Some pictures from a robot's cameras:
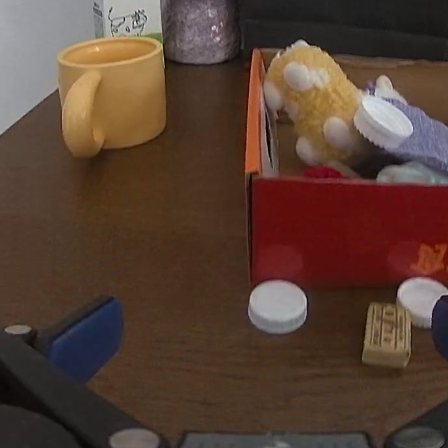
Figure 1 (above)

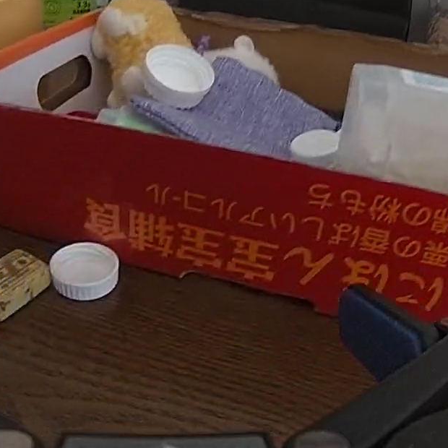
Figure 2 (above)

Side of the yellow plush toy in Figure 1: right.
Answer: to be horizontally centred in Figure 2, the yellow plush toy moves right.
